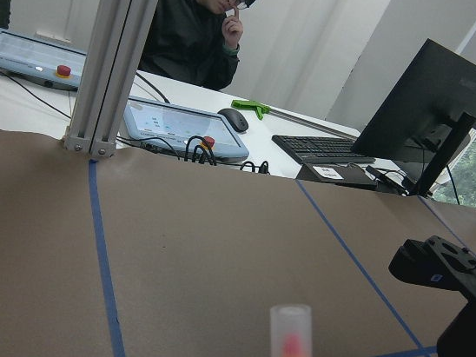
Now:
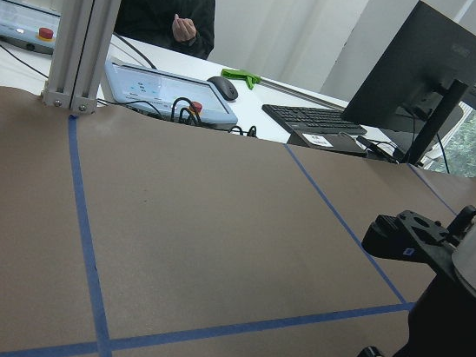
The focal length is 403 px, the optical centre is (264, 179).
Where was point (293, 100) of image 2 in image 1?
[301, 129]
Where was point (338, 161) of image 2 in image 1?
[349, 195]
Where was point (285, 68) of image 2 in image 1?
[292, 94]
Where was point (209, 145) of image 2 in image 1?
[224, 184]
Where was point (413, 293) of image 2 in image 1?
[430, 336]
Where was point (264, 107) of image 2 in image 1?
[274, 138]
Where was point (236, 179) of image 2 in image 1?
[251, 219]
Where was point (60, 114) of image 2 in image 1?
[80, 158]
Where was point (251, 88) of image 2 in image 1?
[261, 118]
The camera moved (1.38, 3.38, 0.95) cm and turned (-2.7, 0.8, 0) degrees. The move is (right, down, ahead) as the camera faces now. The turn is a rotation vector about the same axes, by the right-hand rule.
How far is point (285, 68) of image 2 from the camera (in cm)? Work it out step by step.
In image 1: (292, 94)
Lens distortion: small
Corrected for the turn = (292, 94) rotated by (2.7, -0.8, 0) degrees = (287, 74)
Disparity in y = 74 - 68 = 6 px, too small to triangulate
Depth by eye ≈ 261.8 cm
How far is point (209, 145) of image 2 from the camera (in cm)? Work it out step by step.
In image 1: (224, 184)
Lens distortion: small
Corrected for the turn = (224, 184) rotated by (2.7, -0.8, 0) degrees = (218, 165)
Disparity in y = 165 - 145 = 20 px
Pixels from centre = 165 - 179 = -14 px
Depth = (focal length × move down - pixels from centre × move ahead) / disparity = (403 × 3.38 - (-14) × 0.95) / 20 = (1362.14 - (-13.3)) / 20 = 1375.44 / 20 = 68.8 cm
